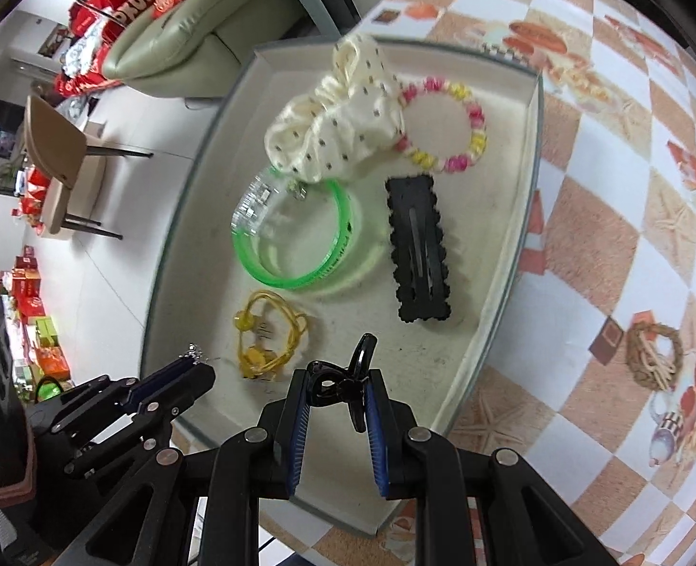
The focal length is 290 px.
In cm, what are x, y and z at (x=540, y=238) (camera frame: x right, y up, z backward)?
(11.1, 2.8, -14.2)

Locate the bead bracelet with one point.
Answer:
(448,123)

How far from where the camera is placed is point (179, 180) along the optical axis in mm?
1034

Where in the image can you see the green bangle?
(295, 247)

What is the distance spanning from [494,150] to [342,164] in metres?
0.09

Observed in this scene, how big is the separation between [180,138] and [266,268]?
1310mm

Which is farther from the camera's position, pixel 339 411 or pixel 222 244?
pixel 222 244

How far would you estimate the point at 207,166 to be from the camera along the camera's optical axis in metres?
0.19

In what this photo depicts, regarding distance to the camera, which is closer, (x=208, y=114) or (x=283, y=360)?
(x=283, y=360)

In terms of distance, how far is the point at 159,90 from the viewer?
0.84 metres

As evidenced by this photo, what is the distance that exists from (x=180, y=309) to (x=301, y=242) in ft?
0.39

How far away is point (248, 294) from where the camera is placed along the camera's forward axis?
0.19m

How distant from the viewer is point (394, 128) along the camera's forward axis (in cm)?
12.8

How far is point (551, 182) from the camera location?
141mm

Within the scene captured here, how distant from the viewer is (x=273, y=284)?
16.9cm

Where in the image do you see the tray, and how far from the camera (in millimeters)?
(496, 314), 119 millimeters

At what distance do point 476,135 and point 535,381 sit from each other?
147 millimetres

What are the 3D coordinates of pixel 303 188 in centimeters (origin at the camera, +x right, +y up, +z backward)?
(-2.8, 6.1, -18.2)

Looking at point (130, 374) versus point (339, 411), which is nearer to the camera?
point (339, 411)

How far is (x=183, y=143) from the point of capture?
3.462 feet
